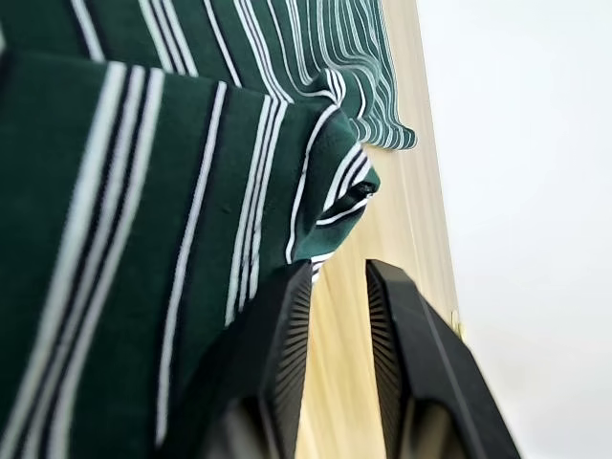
How far does the camera sit from the point at [304, 222] in mm? -> 111
What is the distance between the camera and the point at [383, 395] in mm? -> 68
Range to the point at [119, 30] in mm? -> 68
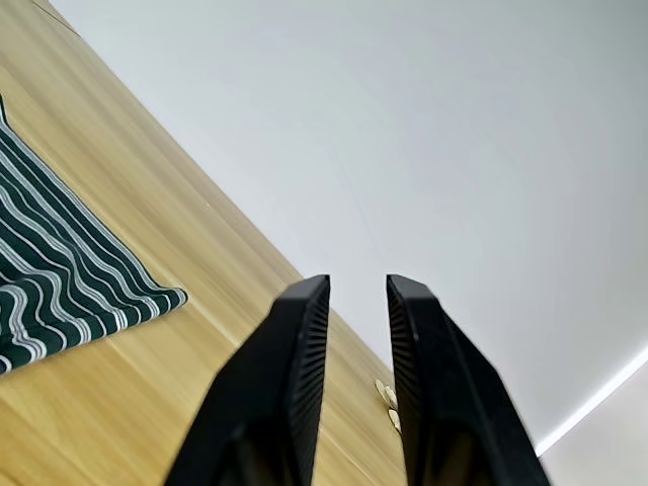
How far does the camera sit from the point at [359, 85] in mm? -> 613
What is the distance between the camera and the point at [133, 275] in mm? -> 268
Range to the point at [41, 14] in mm? -> 525
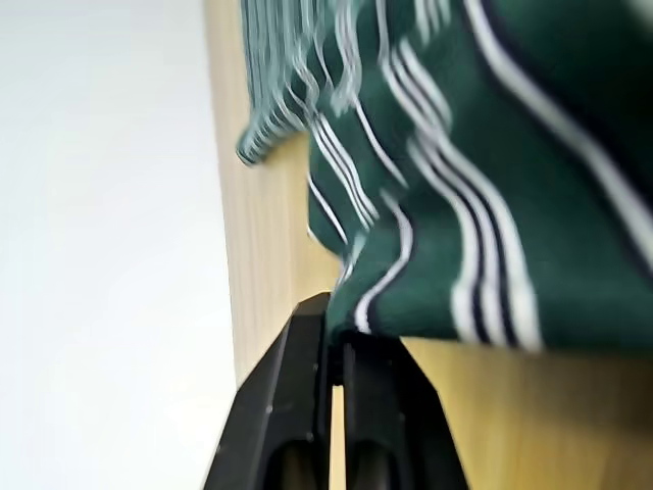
How far does the camera sit from the point at [517, 76] in mm? -> 67
What is the distance between the camera and the point at [298, 356] in mm? -> 65
Range to the point at [473, 303] in mm? -> 77
